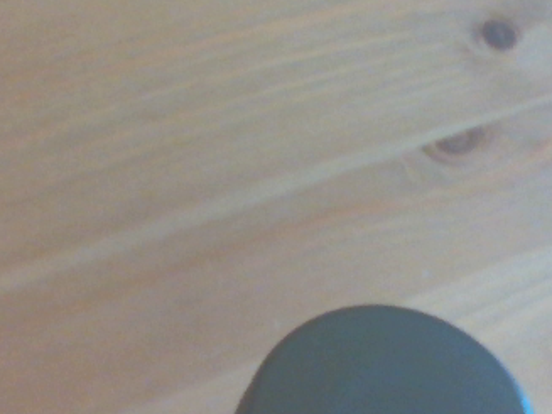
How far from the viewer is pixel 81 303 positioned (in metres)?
0.323

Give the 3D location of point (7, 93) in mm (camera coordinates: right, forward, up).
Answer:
(-89, 337, 38)

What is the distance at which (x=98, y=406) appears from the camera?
31.5 cm

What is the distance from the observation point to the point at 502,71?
0.374 metres

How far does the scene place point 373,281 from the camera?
0.343 meters

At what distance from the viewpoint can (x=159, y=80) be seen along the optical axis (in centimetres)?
34.8

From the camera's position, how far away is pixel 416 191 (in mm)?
355

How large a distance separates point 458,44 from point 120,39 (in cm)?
12.2

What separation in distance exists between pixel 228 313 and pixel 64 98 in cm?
9.1

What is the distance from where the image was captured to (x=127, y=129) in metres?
0.341

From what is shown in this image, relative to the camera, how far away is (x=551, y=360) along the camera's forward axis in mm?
346

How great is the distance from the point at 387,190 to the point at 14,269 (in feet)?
0.419

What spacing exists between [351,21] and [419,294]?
102 mm

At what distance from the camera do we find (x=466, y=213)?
356 mm

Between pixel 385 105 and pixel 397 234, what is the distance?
0.047 metres

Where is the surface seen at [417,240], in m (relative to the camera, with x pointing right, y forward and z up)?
(0.048, 0.350, -0.011)

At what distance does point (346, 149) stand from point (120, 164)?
78 mm

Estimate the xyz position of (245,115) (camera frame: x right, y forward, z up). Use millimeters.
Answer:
(-10, 351, 32)
